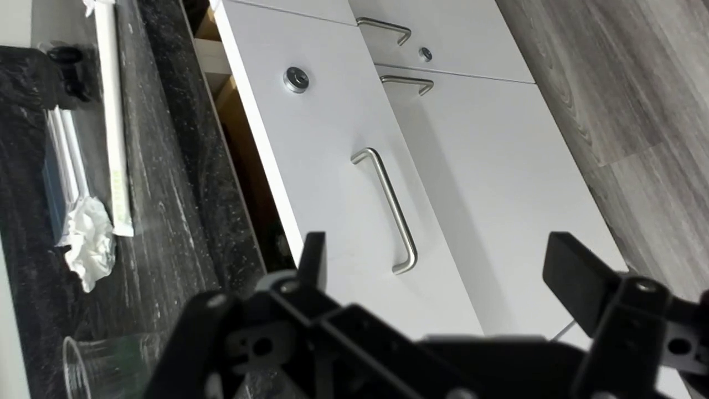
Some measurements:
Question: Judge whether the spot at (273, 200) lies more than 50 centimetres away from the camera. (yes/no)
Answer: no

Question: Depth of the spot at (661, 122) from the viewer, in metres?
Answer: 0.847 metres

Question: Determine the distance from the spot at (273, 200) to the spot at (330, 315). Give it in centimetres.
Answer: 25.2 centimetres

